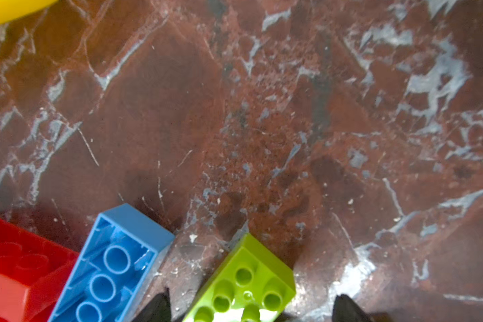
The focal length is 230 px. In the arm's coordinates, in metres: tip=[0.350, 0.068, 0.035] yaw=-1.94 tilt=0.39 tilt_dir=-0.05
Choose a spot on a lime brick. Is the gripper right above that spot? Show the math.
Lime brick: pixel (241, 285)
Going straight down, the gripper lands at: (251, 295)
Gap right in the image ≈ -0.004 m
Gap up in the image ≈ 0.006 m
Image right, in the arm's axes = (cos(yaw), sin(yaw)) = (cos(-1.94), sin(-1.94)) = (-0.361, -0.933)
Image up, in the arm's axes = (-sin(yaw), cos(yaw)) = (0.933, -0.361)
Move = gap right × image right + gap up × image up = -0.004 × (-0.361, -0.933) + 0.006 × (0.933, -0.361) = (0.007, 0.002) m
Target = tip + move = (0.350, 0.068) + (0.007, 0.002) = (0.357, 0.070) m
Length of the move = √(0.007² + 0.002²) = 0.007 m
Lined up (within 0.02 m)? 0.007 < 0.02, so yes
